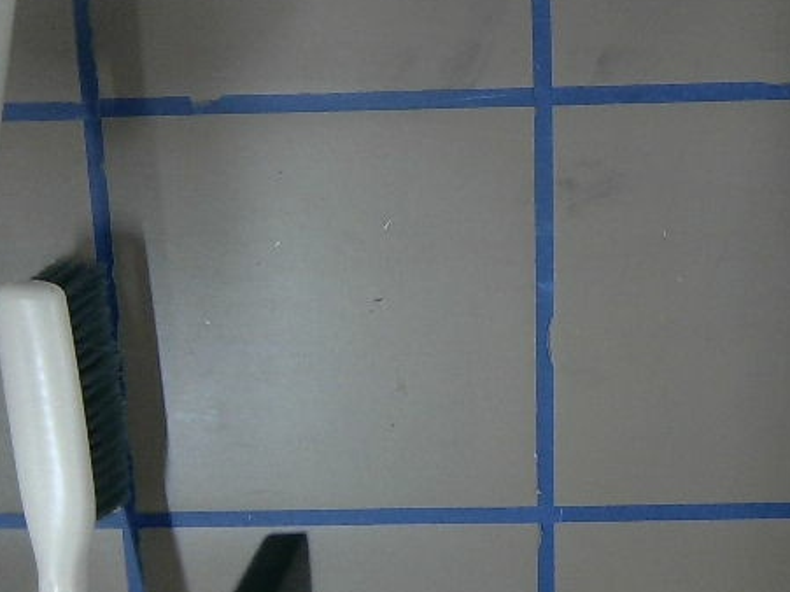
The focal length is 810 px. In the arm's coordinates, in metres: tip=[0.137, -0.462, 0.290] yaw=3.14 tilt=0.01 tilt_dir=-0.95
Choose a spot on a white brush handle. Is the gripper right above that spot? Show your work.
White brush handle: at (30, 310)
Where the gripper would land: (526, 311)
Gap right in the image ≈ -0.243 m
Gap up in the image ≈ 0.016 m
Image right, in the arm's axes = (cos(yaw), sin(yaw)) = (cos(3.14), sin(3.14)) = (-1.000, 0.002)
Image up, in the arm's axes = (-sin(yaw), cos(yaw)) = (-0.002, -1.000)
Move = gap right · image right + gap up · image up = -0.243 · (-1.000, 0.002) + 0.016 · (-0.002, -1.000) = (0.243, -0.016) m
Target = tip + move = (0.137, -0.462) + (0.243, -0.016) = (0.380, -0.478) m
Length of the move = √(0.243² + (-0.016)²) = 0.244 m
Lined up (within 0.02 m)? 0.244 ≥ 0.02, so no
